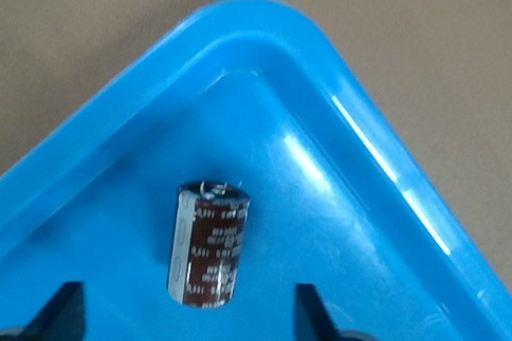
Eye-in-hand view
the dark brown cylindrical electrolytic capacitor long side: 52 mm
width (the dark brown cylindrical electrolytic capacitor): 27 mm
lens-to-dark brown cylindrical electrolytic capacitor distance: 158 mm
